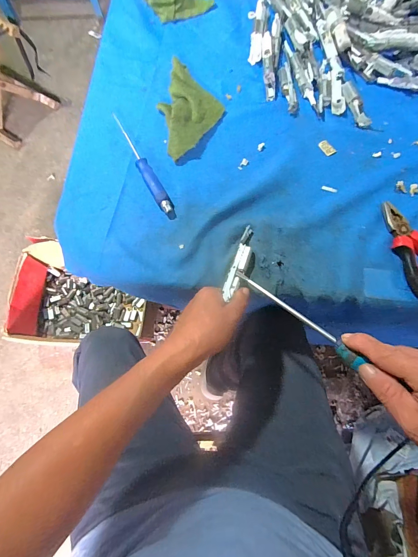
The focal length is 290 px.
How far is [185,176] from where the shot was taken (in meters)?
0.43

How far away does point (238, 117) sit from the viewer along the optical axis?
462 millimetres

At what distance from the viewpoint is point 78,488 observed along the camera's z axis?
0.24 m

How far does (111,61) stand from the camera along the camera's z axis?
487 millimetres

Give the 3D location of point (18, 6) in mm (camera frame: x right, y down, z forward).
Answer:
(-877, -1250, 1341)

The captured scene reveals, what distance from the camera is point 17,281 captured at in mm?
855

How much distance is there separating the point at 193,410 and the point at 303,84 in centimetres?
88.9

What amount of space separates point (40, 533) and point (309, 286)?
0.36 meters

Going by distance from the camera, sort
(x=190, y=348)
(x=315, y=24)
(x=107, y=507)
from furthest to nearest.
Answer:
(x=315, y=24)
(x=107, y=507)
(x=190, y=348)

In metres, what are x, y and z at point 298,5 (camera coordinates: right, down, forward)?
(0.157, -0.478, 0.511)

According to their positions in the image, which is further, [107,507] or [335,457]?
[335,457]

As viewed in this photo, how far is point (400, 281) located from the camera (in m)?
0.39

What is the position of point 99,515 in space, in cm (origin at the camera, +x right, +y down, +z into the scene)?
(-14.0, 30.3, 37.2)

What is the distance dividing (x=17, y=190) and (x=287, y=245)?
1.19 m

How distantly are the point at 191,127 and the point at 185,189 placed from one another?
9.5 cm

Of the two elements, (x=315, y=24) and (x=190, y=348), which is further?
(x=315, y=24)

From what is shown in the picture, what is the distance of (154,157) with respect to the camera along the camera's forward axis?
43.7 centimetres

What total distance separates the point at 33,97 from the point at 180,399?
4.312 feet

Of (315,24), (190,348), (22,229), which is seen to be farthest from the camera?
(22,229)

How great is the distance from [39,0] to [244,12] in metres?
1.46

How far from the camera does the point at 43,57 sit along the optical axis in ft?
4.31

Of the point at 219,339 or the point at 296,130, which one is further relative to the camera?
the point at 296,130

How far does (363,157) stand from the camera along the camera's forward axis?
447 mm
